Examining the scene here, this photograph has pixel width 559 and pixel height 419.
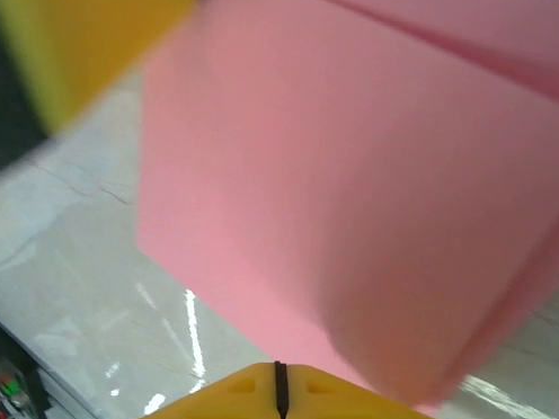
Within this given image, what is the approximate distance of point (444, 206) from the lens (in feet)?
0.242

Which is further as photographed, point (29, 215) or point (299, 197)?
point (29, 215)

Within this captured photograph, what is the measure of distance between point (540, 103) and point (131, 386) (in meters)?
0.195

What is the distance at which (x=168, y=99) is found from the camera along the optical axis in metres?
0.104

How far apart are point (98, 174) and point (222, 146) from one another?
58 mm

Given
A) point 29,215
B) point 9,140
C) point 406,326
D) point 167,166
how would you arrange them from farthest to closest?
point 29,215 → point 167,166 → point 406,326 → point 9,140

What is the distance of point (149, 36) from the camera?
2.96 inches

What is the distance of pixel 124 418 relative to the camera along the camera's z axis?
0.726 feet

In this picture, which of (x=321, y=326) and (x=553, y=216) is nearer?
(x=553, y=216)

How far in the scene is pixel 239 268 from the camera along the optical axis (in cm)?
11.4

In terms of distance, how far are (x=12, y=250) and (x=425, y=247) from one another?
21.2 centimetres

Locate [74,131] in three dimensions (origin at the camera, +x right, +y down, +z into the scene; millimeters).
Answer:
(-63, -24, 135)

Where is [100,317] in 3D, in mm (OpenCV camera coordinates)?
(-75, 45, 184)

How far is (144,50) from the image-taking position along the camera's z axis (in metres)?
0.075

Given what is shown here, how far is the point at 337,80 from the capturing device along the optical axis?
0.076 meters

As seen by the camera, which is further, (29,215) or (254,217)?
(29,215)

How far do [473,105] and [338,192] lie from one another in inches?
1.15

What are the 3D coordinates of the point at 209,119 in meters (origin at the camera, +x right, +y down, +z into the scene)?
(-0.016, -0.020, 0.099)

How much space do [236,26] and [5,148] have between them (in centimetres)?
4.6

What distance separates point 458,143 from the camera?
6.8 centimetres

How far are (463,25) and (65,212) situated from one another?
0.486 ft

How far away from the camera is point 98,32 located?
66 millimetres

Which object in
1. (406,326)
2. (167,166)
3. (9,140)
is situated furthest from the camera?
(167,166)
